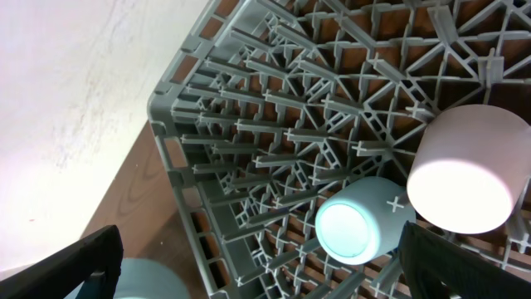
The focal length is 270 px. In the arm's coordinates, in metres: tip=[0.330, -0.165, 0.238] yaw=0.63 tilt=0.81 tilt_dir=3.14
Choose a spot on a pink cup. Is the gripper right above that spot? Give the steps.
Pink cup: pixel (470, 169)
Spot straight below the gripper: (391, 194)
Error right in the image ≈ 0.053 m
Error up in the image ≈ 0.023 m
Image right, in the arm's axes = (cos(yaw), sin(yaw)) = (cos(0.63), sin(0.63)) = (0.808, 0.589)
Image up, in the arm's axes = (-sin(yaw), cos(yaw)) = (-0.589, 0.808)
Move = error right · image right + error up · image up = 0.053 · (0.808, 0.589) + 0.023 · (-0.589, 0.808) = (0.029, 0.050) m
Goal = tip + move = (0.330, -0.165) + (0.029, 0.050) = (0.359, -0.115) m
Distance to move = √(0.029² + 0.050²) = 0.058 m
Lined up (within 0.02 m)? 0.058 ≥ 0.02, so no
